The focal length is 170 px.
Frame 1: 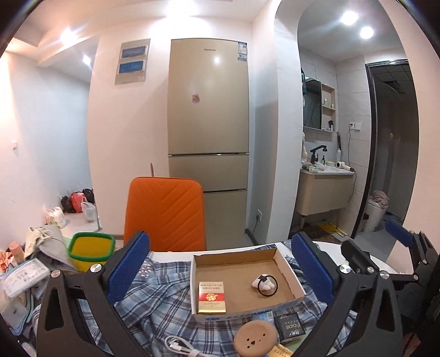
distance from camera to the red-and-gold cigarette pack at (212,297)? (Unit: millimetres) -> 298 mm
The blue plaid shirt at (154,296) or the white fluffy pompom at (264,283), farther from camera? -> the white fluffy pompom
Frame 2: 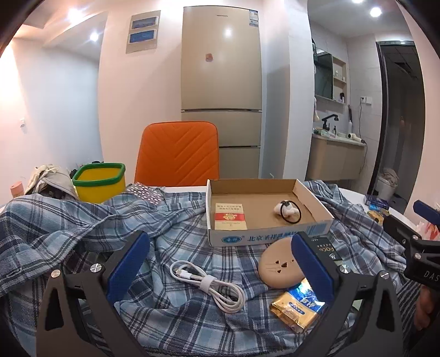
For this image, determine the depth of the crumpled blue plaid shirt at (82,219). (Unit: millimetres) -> 173 mm
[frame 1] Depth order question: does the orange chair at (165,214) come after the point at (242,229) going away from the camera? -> nope
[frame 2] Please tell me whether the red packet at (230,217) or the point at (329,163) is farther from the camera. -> the point at (329,163)
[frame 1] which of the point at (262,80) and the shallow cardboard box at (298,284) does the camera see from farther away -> the point at (262,80)
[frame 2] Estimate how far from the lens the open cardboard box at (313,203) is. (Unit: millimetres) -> 339 mm
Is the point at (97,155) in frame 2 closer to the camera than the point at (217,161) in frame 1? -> nope
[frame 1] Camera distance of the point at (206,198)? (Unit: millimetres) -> 1111 mm
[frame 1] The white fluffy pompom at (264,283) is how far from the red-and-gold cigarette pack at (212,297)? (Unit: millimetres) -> 128 mm
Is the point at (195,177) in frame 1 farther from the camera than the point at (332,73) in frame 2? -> nope
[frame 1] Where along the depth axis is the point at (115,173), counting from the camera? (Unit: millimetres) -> 1423 mm
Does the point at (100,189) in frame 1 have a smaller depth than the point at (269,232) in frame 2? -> nope
